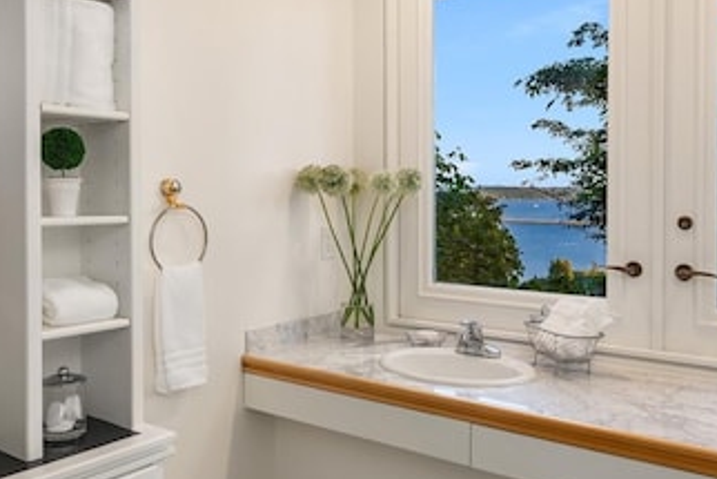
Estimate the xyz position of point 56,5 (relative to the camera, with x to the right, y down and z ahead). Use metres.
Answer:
(-0.68, -0.53, 1.56)

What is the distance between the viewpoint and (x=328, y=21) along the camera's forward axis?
2.67m

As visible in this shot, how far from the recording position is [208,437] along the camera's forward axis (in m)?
2.28

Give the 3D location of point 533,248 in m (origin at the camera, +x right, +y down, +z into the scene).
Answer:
(0.61, 0.03, 2.53)

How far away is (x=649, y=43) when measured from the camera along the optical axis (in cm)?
220

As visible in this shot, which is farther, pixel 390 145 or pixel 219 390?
pixel 390 145

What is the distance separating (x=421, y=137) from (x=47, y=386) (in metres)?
1.58

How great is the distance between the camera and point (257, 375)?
2350 millimetres

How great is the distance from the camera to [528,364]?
90.3 inches

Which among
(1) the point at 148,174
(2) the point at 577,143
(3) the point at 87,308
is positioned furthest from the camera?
(2) the point at 577,143

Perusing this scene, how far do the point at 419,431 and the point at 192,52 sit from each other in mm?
1298

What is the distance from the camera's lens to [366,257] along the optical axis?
111 inches

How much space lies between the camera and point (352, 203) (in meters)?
2.81

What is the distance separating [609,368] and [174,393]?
1.33 metres

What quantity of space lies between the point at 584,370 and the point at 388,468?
67 cm

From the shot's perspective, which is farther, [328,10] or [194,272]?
[328,10]

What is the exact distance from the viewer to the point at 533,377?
7.06 ft

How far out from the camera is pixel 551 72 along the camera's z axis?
2.43 m

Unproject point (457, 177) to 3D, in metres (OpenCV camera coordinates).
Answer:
(0.37, -0.24, 2.67)

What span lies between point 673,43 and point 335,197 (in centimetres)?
127

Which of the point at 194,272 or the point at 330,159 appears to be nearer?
the point at 194,272

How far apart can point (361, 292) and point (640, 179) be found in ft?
3.44

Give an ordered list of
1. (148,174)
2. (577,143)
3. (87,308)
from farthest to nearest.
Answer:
(577,143) > (148,174) > (87,308)
